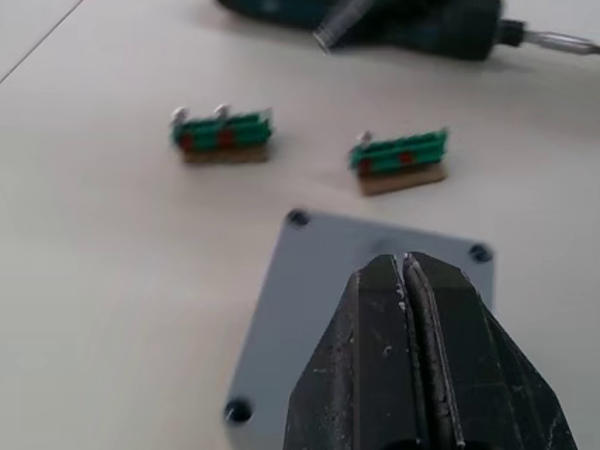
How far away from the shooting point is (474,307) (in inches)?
2.78

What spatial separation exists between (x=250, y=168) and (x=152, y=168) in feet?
0.162

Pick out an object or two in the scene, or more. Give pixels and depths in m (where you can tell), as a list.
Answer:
- black electric screwdriver [460, 26]
- lid [305, 280]: 0.171 m

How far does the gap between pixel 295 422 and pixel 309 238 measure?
0.395ft

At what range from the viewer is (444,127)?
0.951 feet

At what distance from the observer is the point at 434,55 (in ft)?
1.074

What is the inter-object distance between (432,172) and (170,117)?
14.3cm

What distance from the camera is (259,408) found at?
148 millimetres

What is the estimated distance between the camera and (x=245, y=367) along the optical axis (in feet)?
0.508

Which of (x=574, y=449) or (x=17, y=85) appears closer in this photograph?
(x=574, y=449)

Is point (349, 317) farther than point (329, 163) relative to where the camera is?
No

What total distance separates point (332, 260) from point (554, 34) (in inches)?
9.65

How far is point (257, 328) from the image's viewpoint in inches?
6.37

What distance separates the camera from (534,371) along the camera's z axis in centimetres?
6.5

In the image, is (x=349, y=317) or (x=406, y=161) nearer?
(x=349, y=317)

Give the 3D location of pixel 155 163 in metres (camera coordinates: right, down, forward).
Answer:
(-0.072, -0.031, 0.283)

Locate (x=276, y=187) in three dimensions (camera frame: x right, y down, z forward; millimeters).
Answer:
(-11, -18, 269)

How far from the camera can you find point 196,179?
273 millimetres
